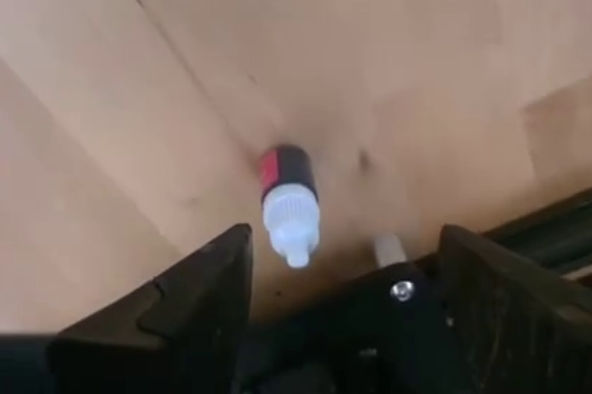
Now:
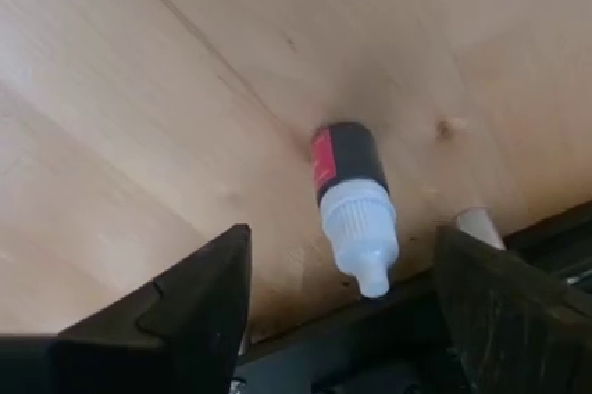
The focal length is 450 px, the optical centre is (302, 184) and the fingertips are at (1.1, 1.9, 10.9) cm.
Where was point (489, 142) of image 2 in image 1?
[398, 176]
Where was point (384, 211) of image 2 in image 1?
[312, 212]
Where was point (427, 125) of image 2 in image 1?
[352, 156]
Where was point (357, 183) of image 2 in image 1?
[294, 187]
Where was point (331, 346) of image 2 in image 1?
[261, 346]
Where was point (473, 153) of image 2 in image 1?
[385, 184]
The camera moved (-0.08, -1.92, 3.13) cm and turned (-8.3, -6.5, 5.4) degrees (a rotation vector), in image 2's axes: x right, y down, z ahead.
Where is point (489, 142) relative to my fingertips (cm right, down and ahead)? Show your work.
In image 1: (398, 176)
Lens distortion: small
With the camera's turn undone = (398, 176) rotated by (8.3, 6.5, -5.4) degrees = (450, 97)
Parallax in y = 97 - 142 = -45 px
Pixels from centre = 97 - 184 = -87 px
Depth = (focal length * move down - pixels from centre * move ahead) / parallax = (450 * (-1.92) - (-87) * 3.13) / (-45) = (-864 - (-272.31)) / (-45) = -591.69 / (-45) = 13.1 cm
Right of the camera = (x - centre x) * depth / focal length = (489 - 302) * 13.1 / 450 = 5.4 cm
Down from the camera = (y - centre y) * depth / focal length = (142 - 184) * 13.1 / 450 = -1.2 cm
Offset = (right, down, depth) - fingertips = (5.4, -1.2, 13.1) - (1.1, 1.9, 10.9) = (4.3, -3.1, 2.2) cm
Between the fingers? no
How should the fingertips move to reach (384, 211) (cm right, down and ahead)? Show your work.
In image 1: (312, 212)
Lens distortion: small
With the camera's turn undone = (312, 212) rotated by (8.3, 6.5, -5.4) degrees = (363, 143)
Parallax in y = 143 - 211 = -68 px
Pixels from centre = 143 - 184 = -41 px
Depth = (focal length * move down - pixels from centre * move ahead) / parallax = (450 * (-1.92) - (-41) * 3.13) / (-68) = (-864 - (-128.33)) / (-68) = -735.67 / (-68) = 10.8 cm
Right of the camera = (x - centre x) * depth / focal length = (384 - 302) * 10.8 / 450 = 2.0 cm
Down from the camera = (y - centre y) * depth / focal length = (211 - 184) * 10.8 / 450 = 0.6 cm
Offset = (right, down, depth) - fingertips = (2.0, 0.6, 10.8) - (1.1, 1.9, 10.9) = (0.9, -1.3, -0.1) cm
Between the fingers? maybe
